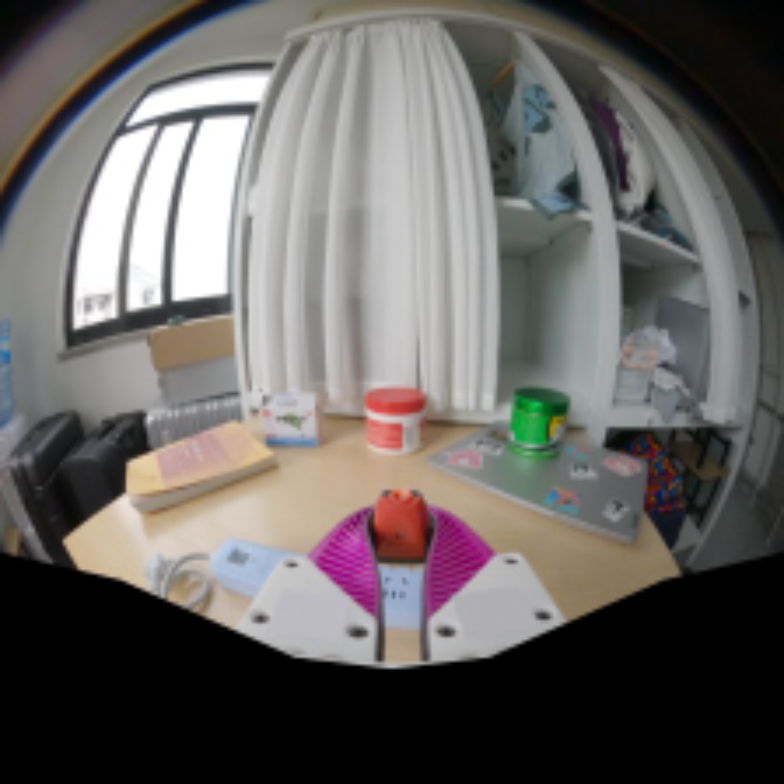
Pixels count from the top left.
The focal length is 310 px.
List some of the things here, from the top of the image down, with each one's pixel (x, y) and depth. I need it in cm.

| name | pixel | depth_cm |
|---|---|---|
| white curtain | [372, 257] | 53.5 |
| cardboard box | [197, 341] | 76.3 |
| small white box | [631, 386] | 51.5 |
| white jar with red lid | [393, 418] | 45.4 |
| small white box | [295, 418] | 49.6 |
| green jar | [537, 425] | 39.9 |
| yellow book | [166, 477] | 33.0 |
| gray laptop | [596, 491] | 30.8 |
| white power strip | [243, 568] | 19.9 |

